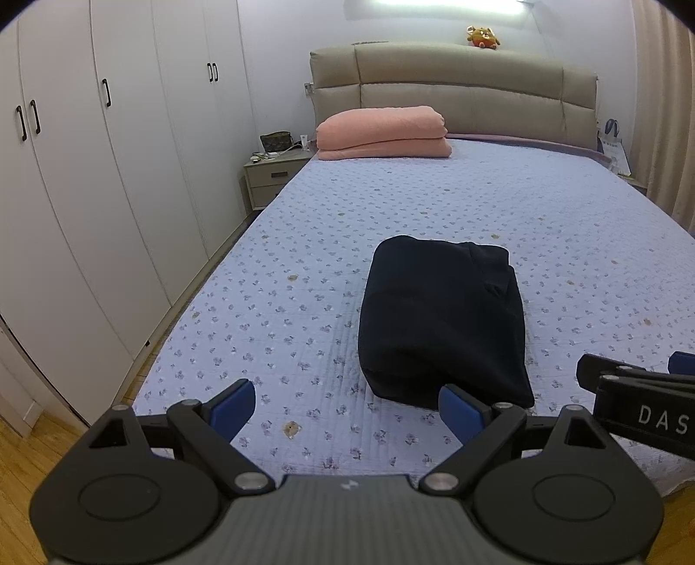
I'm trying to figure out how much farther back pixel (357, 138) is than the bed at pixel (304, 244). Any idea?
Options: 60 centimetres | 13 centimetres | 28 centimetres
60 centimetres

I'm trying to figure out how much farther back pixel (195, 87) is than pixel (95, 348). Any idea?
Options: 39 centimetres | 19 centimetres
39 centimetres

I'm trying to figure out how much farther back pixel (295, 136) is than pixel (433, 513). Any idea?
Options: 409 centimetres | 208 centimetres | 292 centimetres | 573 centimetres
208 centimetres

I'm trying to figure out how much farther back pixel (278, 111) is than pixel (331, 261). Any idea?
Options: 132 centimetres | 46 centimetres | 78 centimetres
132 centimetres

What distance separates the bed at pixel (304, 244) from pixel (331, 261)?
Options: 11 centimetres | 17 centimetres | 7 centimetres
11 centimetres

